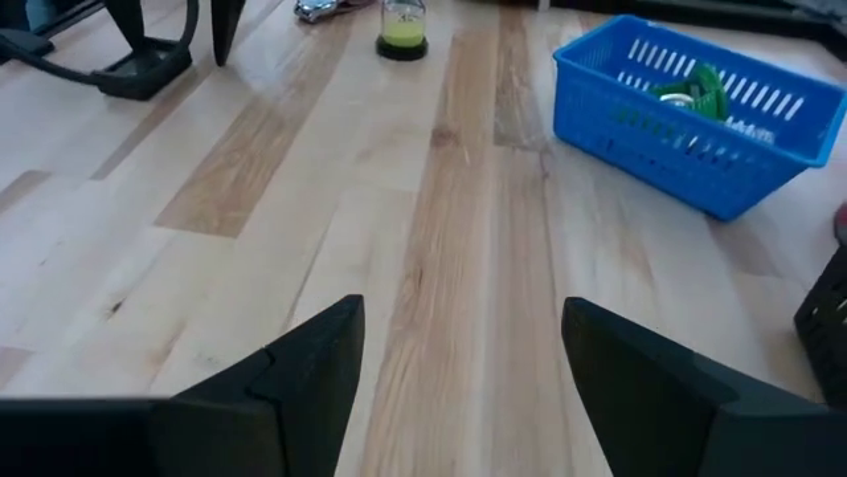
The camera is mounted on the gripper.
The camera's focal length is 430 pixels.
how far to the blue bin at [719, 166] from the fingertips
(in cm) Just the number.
21.0
